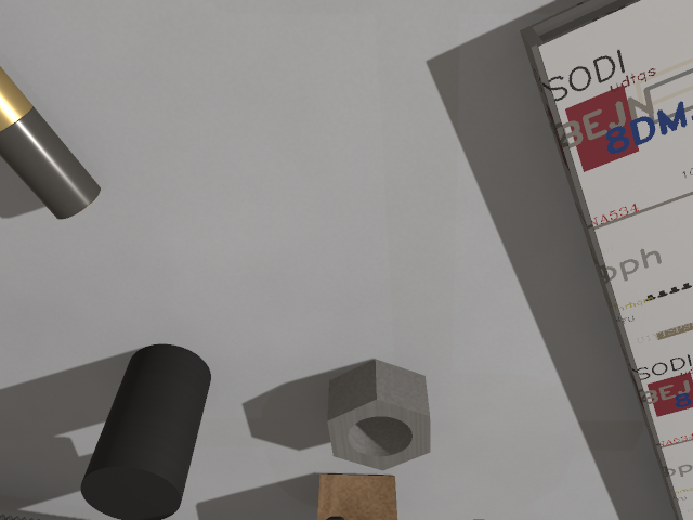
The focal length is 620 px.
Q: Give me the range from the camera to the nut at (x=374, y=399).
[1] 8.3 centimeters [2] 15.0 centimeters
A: 2
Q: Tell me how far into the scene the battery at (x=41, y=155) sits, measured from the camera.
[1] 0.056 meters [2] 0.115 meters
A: 2
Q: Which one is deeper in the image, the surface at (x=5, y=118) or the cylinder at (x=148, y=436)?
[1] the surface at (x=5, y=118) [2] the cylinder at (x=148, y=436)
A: 2
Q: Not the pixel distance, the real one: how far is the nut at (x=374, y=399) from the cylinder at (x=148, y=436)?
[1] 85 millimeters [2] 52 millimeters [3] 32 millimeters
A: 2
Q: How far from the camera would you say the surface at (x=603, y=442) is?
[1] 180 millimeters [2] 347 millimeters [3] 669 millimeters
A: 1
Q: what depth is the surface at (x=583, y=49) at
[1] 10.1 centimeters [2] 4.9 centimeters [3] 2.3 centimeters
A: 1
